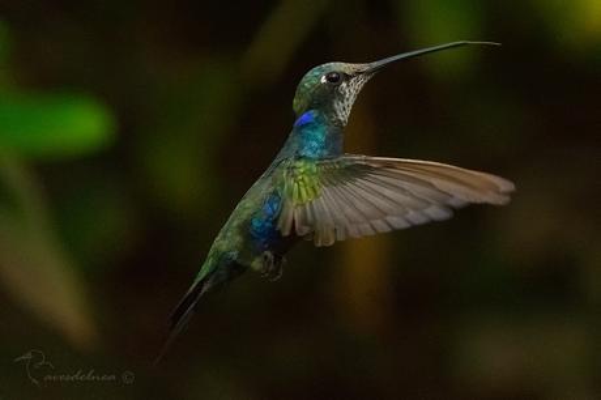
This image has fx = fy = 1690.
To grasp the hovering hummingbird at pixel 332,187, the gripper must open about 3.7cm.
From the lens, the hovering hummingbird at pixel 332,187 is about 40.3cm away.
